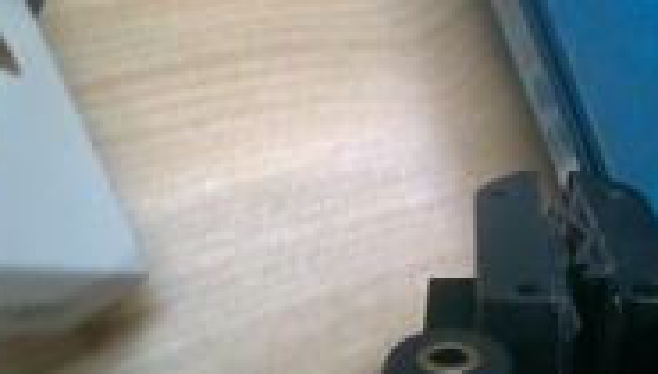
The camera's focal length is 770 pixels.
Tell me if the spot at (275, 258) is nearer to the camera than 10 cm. No.
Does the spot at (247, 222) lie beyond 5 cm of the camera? Yes.
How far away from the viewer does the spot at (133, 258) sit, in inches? 4.3 in.
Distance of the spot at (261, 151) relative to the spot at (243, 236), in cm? 1.5 cm.
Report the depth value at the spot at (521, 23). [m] 0.118 m.
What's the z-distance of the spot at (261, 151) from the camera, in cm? 13.3 cm.
